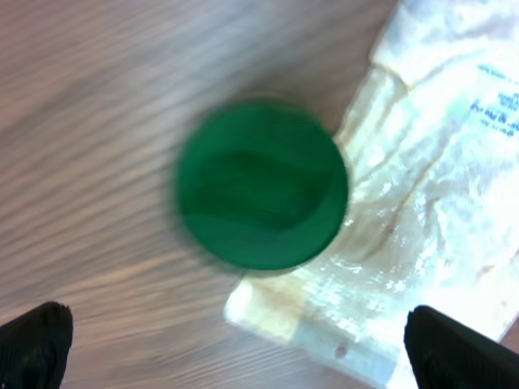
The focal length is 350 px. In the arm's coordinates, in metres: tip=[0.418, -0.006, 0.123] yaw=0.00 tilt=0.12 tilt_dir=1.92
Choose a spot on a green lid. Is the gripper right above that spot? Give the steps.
Green lid: pixel (263, 179)
Where the gripper would land: (244, 251)
Gap right in the picture ≈ 0.007 m
Gap up in the picture ≈ 0.028 m
Picture right, in the arm's axes = (cos(yaw), sin(yaw)) = (cos(0.00), sin(0.00)) = (1.000, 0.000)
Picture up, in the arm's axes = (-sin(yaw), cos(yaw)) = (0.000, 1.000)
Move = gap right × picture right + gap up × picture up = 0.007 × (1.000, 0.000) + 0.028 × (0.000, 1.000) = (0.007, 0.028) m
Target = tip + move = (0.418, -0.006) + (0.007, 0.028) = (0.425, 0.022) m
Length of the move = √(0.007² + 0.028²) = 0.029 m
Lined up (within 0.02 m)? 0.029 ≥ 0.02, so no
